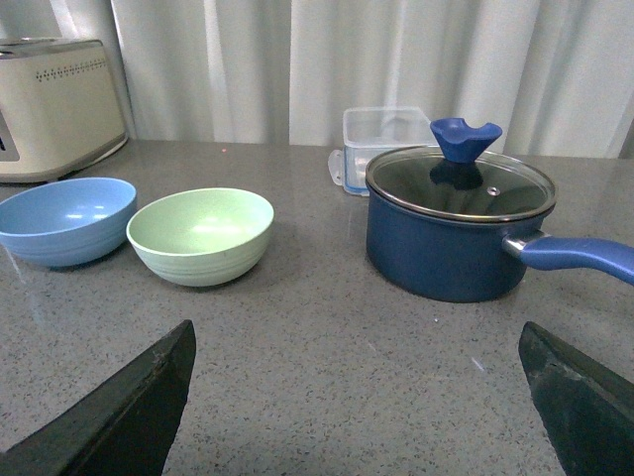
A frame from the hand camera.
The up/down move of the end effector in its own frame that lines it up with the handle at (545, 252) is 7.5 cm down.
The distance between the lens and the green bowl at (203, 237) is 42.0 cm.
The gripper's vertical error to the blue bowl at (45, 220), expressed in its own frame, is 12.2 cm down.
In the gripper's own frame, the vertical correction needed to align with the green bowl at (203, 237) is 13.6 cm down.
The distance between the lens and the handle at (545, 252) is 27.7 cm.
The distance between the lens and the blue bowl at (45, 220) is 42.4 cm.
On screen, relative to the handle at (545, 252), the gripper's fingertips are lower.
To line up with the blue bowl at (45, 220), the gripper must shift left.
